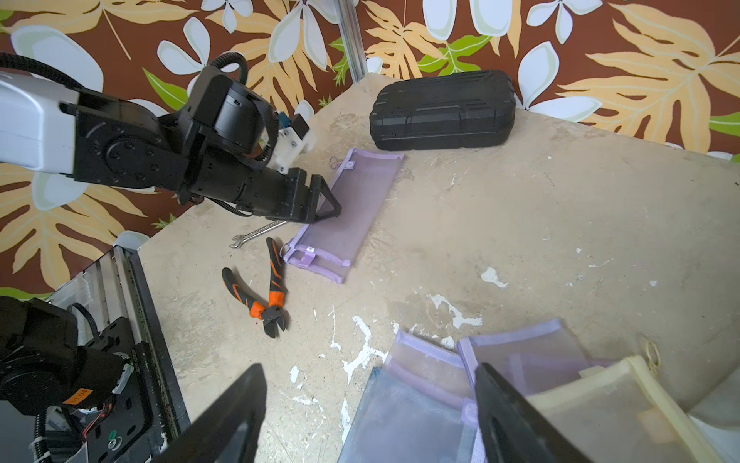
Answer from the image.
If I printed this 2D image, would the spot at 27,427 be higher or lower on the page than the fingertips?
In the 2D image, the spot at 27,427 appears lower than the fingertips.
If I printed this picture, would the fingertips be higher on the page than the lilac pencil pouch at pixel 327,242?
No.
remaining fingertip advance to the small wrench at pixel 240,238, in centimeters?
Around 35.5 centimeters to go.
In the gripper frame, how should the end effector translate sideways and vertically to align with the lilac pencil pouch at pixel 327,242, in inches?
Move 2.7 inches to the left and 4.6 inches down.
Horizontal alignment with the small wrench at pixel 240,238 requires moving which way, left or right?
Looks like left.
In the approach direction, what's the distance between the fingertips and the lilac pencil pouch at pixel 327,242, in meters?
0.307 meters ahead.
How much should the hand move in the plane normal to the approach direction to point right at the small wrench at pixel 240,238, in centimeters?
To line the gripper up with the small wrench at pixel 240,238 in its own frame, it should move 23.8 centimeters to the left and 13.7 centimeters down.
